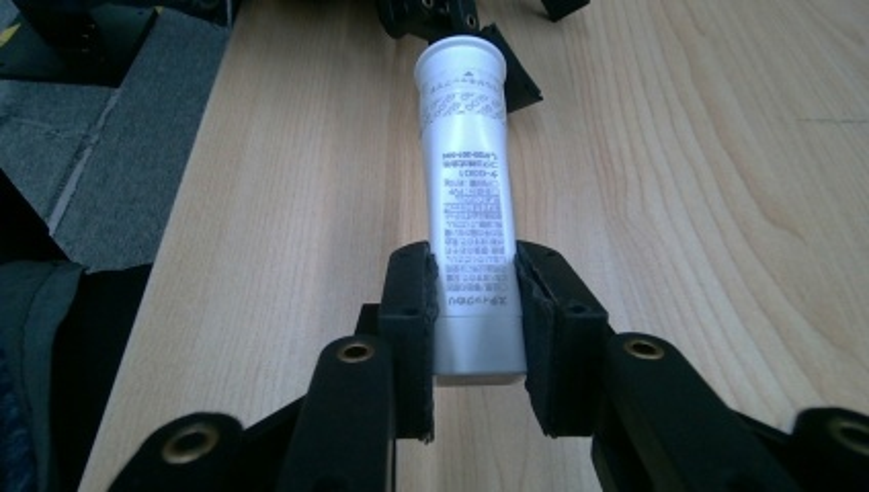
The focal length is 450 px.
- What's your best estimate of how long the white tube is? Answer in cm.
- about 7.2cm
